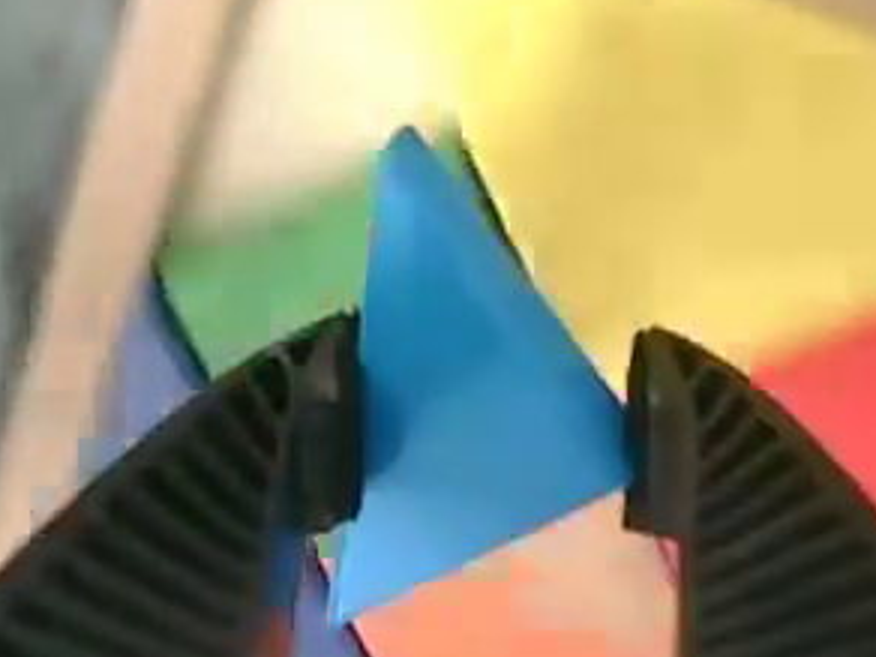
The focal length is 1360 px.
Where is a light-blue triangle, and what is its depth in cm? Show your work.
Pixel: (493, 427)
Opposite edges: (365, 376), (619, 405)
Span in the image = √((619 - 365)² + (405 - 376)²) = 256 px
Physical span ≈ 2.3 cm
Distance from the camera = focal length × physical span / span in the image = 1360 × 2.3 / 256 = 12.2 cm
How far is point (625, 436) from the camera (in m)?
0.12
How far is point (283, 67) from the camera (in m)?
0.15
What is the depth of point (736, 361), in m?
0.15
